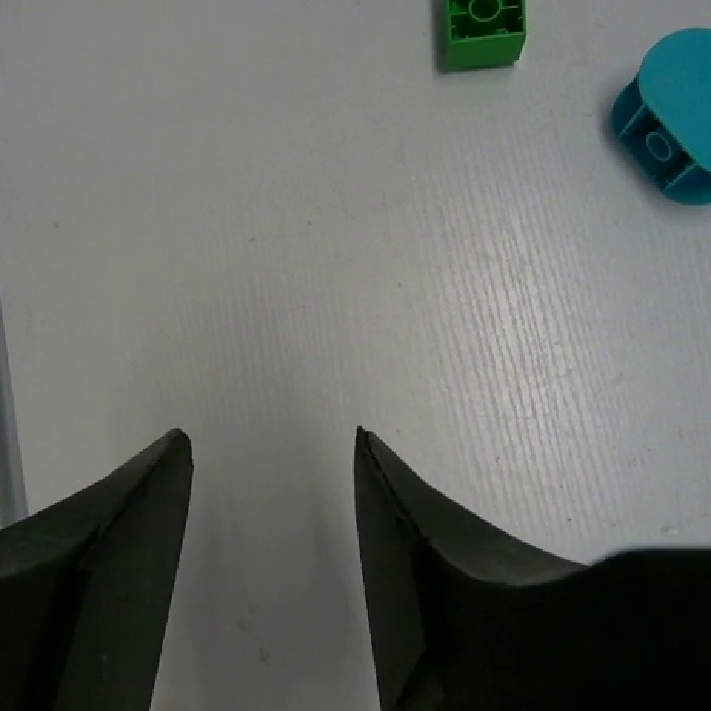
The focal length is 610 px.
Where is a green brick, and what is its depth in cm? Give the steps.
Position in the image: (487, 30)
Edge pixels: (447, 35), (525, 35)
Size in the image = 525 - 447 = 78 px
True size ~ 3.3 cm
Depth = focal length * true size / size in the image = 610 * 3.3 / 78 = 25.8 cm
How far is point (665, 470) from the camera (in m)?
0.248
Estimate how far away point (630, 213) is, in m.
0.257
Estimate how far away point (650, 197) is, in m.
0.256
